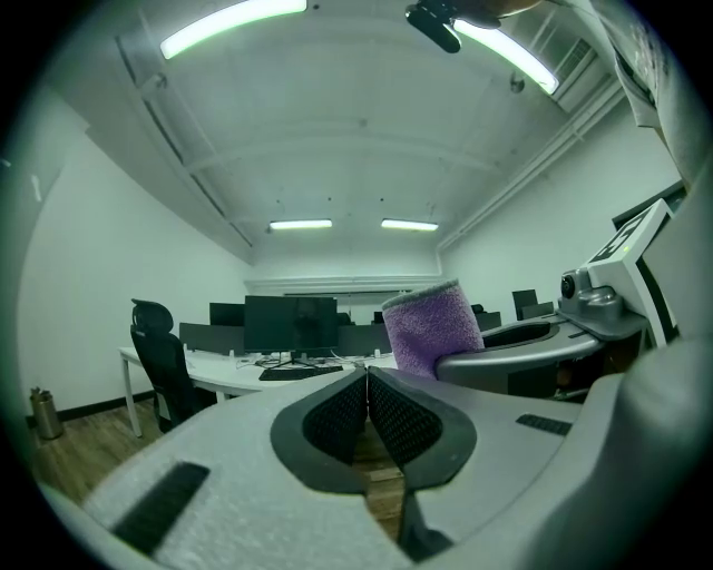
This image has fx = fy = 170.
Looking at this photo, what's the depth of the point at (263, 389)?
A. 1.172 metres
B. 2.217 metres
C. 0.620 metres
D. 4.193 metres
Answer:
C
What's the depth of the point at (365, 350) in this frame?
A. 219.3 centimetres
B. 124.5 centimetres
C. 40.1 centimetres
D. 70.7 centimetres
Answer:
B
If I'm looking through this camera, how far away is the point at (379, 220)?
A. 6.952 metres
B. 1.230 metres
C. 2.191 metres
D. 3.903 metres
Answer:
D
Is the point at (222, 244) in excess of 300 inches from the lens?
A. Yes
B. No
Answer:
B
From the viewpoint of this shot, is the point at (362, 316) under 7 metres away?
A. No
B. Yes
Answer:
B
